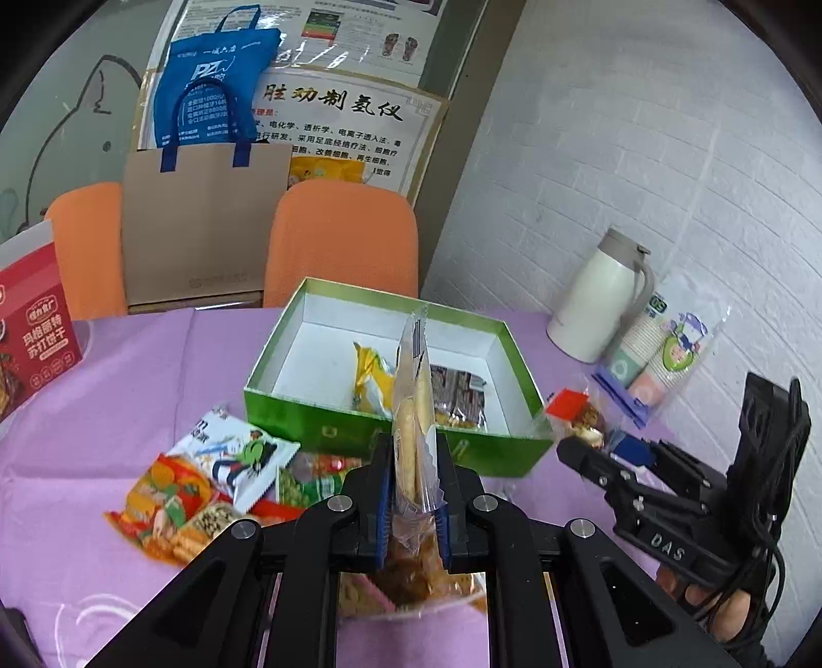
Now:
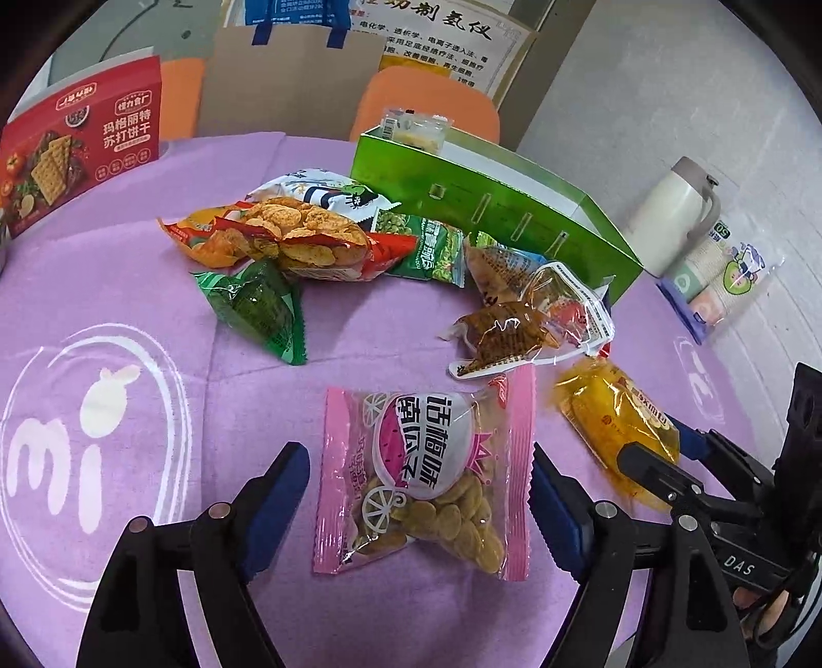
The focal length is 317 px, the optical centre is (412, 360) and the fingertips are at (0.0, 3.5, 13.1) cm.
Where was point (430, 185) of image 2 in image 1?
[322, 427]
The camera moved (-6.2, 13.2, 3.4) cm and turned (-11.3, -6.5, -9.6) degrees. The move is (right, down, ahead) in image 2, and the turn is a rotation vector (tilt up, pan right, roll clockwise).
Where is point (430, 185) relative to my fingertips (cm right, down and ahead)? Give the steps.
Match in image 1: (322, 427)
Lens distortion: too large to triangulate
Depth ≈ 22.1 cm
Right of the camera ≈ 1.4 cm
Down from the camera ≈ -13.7 cm
Offset = (right, down, depth) − fingertips = (1.4, -13.7, 22.1) − (0.0, 3.5, 13.1) = (1.4, -17.2, 9.0) cm
Between the fingers? no
